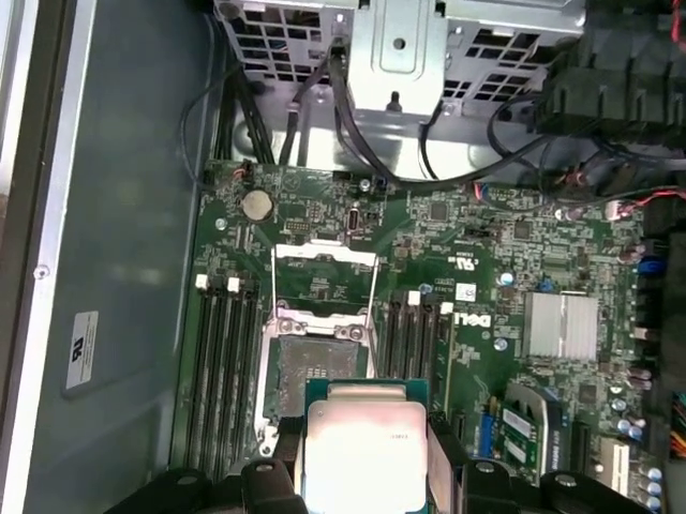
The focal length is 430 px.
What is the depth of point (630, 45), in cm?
22.0
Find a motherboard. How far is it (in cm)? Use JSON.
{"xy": [494, 295], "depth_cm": 28.7}
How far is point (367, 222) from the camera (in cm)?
28.9
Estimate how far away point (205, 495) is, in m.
0.10
